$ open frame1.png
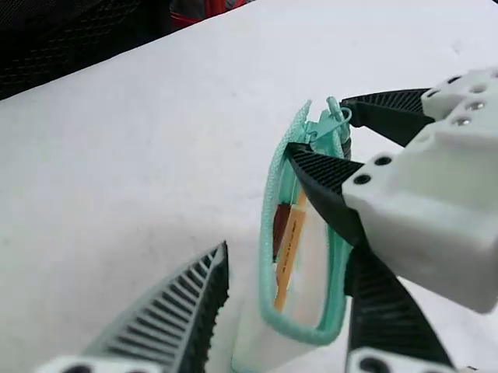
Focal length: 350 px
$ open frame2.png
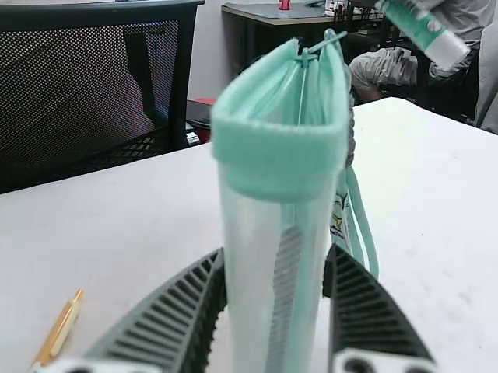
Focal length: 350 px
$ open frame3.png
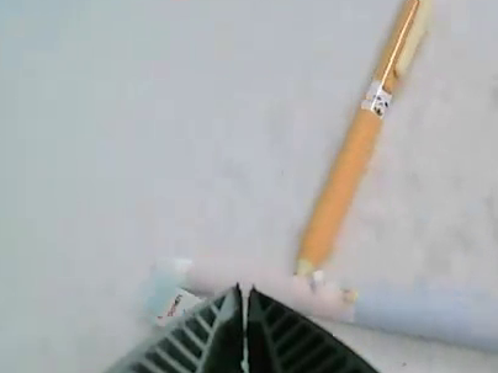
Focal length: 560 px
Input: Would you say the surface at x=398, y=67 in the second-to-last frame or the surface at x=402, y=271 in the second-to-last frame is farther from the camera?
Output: the surface at x=398, y=67 in the second-to-last frame
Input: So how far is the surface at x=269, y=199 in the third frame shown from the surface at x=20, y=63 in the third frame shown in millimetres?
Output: approximately 200 millimeters
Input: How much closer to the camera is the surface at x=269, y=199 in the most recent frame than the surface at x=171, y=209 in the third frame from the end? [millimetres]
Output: 167 millimeters
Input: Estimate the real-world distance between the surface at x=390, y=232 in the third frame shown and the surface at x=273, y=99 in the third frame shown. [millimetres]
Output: approximately 82 millimeters
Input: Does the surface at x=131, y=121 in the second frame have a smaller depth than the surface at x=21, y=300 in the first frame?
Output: no
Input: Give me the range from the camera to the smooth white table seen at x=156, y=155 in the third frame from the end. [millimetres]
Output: approximately 410 millimeters
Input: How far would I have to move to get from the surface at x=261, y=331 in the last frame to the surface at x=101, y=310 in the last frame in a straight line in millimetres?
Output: approximately 125 millimeters
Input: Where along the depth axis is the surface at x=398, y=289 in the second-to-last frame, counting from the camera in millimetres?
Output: approximately 308 millimeters
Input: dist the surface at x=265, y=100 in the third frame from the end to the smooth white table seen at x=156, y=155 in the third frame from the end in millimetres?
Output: approximately 154 millimeters
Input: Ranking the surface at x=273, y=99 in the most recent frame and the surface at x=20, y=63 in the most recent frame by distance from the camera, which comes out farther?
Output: the surface at x=20, y=63 in the most recent frame
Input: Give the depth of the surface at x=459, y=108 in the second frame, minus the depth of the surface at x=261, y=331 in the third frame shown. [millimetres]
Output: 1945 millimeters
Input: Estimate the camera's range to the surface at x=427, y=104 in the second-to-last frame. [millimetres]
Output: approximately 2174 millimeters
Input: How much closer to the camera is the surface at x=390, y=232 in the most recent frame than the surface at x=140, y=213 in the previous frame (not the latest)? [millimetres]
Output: 211 millimeters
